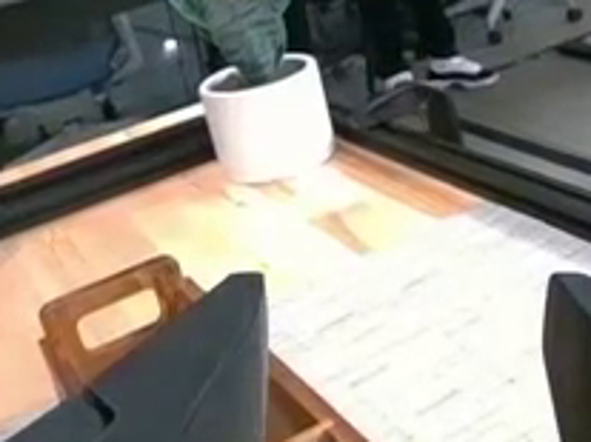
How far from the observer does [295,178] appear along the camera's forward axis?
0.71m

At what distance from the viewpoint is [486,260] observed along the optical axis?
51.5 cm

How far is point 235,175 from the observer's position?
73.4cm

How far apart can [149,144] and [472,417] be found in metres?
0.49

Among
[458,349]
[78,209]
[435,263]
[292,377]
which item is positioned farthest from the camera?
[78,209]

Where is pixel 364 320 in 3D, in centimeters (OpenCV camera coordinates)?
(3.7, 5.1, 49.1)

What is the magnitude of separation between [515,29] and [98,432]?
3.87 metres

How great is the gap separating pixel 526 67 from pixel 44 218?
302.9 centimetres

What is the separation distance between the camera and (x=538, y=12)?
12.866 ft

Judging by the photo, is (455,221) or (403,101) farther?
(403,101)

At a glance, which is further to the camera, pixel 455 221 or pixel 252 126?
pixel 252 126

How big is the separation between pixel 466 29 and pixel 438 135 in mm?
3128

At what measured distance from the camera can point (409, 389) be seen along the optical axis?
0.43m

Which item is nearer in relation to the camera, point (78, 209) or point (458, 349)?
point (458, 349)

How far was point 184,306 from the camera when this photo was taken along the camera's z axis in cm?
44.7

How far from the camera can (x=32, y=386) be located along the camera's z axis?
1.689 feet

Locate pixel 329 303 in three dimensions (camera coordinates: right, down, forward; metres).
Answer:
(0.020, 0.045, 0.520)

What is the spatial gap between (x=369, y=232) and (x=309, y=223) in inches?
2.08

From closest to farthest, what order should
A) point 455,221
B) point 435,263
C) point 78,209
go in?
point 435,263 → point 455,221 → point 78,209

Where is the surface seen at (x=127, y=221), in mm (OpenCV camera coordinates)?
(-127, -1, 716)

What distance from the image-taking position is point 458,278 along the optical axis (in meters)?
0.51

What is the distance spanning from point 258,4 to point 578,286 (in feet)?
1.98

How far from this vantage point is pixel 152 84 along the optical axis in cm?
285.2
